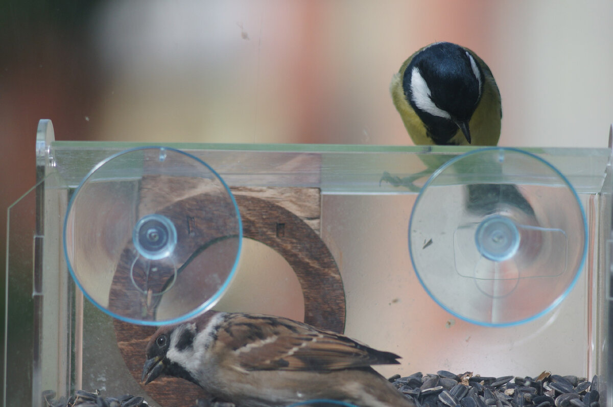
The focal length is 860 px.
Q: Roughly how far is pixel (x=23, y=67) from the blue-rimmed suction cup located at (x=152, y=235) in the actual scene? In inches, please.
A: 8.8 in.
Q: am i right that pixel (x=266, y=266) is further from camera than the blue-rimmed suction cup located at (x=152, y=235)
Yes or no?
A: Yes.
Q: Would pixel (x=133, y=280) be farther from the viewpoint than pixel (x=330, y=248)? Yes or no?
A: No.
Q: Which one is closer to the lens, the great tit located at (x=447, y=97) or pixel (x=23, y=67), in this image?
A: The great tit located at (x=447, y=97).
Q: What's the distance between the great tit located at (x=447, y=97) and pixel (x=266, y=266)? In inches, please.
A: 4.1 in.
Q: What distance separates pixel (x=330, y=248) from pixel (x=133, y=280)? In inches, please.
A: 3.1 in.
